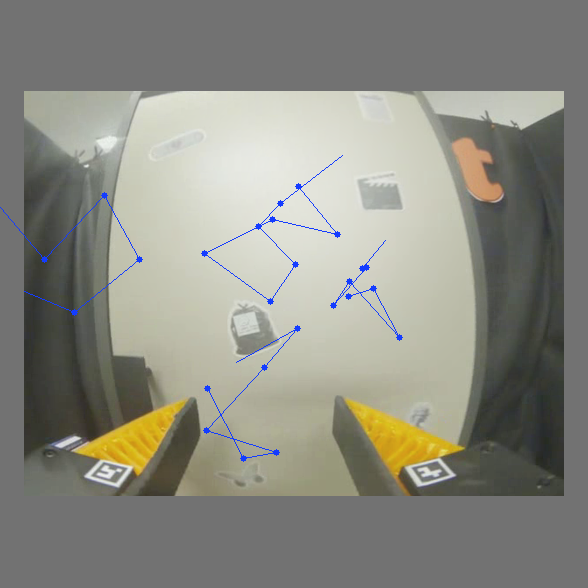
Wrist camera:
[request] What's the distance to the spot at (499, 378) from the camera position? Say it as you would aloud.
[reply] Sixty-nine centimetres
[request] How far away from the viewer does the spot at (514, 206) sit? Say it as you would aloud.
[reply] Sixty-five centimetres
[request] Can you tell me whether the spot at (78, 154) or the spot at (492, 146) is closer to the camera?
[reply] The spot at (492, 146)
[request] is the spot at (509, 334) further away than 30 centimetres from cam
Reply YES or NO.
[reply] YES
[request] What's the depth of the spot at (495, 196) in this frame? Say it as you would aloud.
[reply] Sixty-six centimetres
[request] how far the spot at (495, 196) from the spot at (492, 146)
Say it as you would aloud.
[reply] Twenty-three centimetres
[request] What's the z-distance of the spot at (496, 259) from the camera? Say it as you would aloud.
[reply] Sixty-eight centimetres
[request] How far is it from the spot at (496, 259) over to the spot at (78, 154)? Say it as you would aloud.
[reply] One hundred sixty-one centimetres
